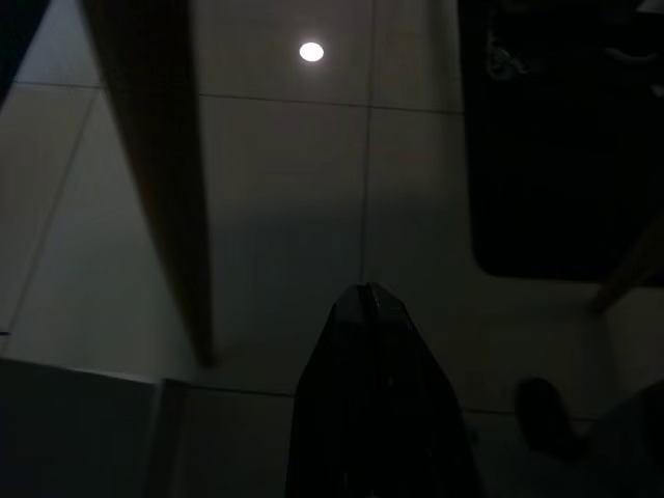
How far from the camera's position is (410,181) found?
81.8 cm

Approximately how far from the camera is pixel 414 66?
0.916m

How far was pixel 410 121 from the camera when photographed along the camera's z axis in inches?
33.99

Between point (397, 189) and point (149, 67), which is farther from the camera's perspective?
point (397, 189)

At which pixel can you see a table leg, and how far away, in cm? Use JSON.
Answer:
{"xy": [157, 176], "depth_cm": 28.4}

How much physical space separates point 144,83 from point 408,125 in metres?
0.711

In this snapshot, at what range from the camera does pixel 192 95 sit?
25.3cm

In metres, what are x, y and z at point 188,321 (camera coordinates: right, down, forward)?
(-0.177, 0.089, 0.500)

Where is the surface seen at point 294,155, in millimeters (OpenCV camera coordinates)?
(-79, -190, 834)

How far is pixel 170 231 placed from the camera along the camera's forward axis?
336mm

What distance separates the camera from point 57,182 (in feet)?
2.661

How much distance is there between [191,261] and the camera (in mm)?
384

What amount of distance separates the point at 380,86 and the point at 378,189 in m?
0.253

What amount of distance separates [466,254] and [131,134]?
2.105 ft

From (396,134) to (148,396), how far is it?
2.153 ft

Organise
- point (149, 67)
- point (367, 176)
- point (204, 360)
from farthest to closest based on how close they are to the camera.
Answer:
point (367, 176) > point (204, 360) > point (149, 67)

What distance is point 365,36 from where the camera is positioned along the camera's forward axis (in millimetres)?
947

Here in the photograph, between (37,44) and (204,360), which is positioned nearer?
(204,360)
